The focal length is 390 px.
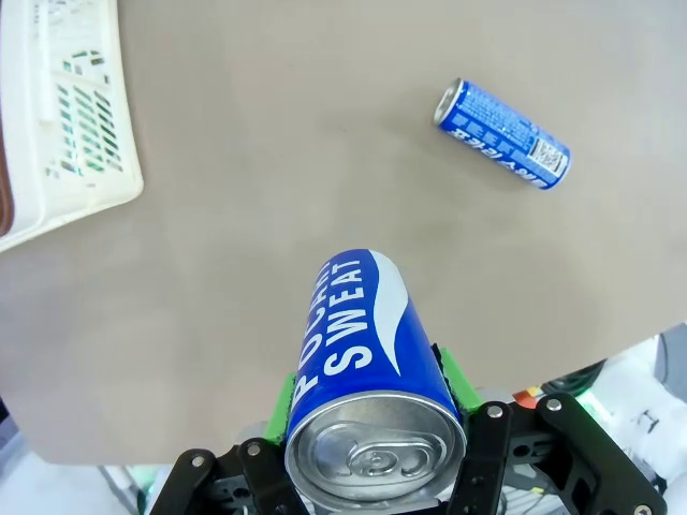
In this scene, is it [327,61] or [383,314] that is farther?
[327,61]

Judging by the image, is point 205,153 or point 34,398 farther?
point 34,398

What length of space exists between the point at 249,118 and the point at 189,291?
0.188 m

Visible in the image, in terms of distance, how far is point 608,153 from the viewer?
0.368 meters

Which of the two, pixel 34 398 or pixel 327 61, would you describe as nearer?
pixel 327 61

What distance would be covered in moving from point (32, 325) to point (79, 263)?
0.454 ft

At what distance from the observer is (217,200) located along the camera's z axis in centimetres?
36.8

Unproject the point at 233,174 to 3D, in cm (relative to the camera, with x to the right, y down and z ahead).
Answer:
(-10.7, -8.7, 36.2)

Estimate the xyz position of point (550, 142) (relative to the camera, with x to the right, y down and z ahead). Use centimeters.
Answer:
(19.3, -11.3, 31.8)

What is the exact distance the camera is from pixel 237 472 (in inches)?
3.70

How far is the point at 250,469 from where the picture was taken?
0.300 feet

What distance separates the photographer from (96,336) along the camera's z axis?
0.401m

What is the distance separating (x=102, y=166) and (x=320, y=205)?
0.206m

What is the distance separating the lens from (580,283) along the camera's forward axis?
0.408 meters

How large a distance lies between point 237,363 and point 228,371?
0.057 ft

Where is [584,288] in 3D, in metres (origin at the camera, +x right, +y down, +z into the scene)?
(0.291, 0.030, 0.410)

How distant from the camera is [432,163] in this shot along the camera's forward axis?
36.8cm

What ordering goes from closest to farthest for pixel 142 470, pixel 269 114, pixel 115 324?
pixel 269 114 → pixel 115 324 → pixel 142 470

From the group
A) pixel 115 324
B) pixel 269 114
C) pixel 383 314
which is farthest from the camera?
pixel 115 324

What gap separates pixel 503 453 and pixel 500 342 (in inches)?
14.63

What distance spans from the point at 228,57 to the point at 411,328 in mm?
332

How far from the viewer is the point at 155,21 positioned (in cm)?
31.6

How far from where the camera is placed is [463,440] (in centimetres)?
9.5
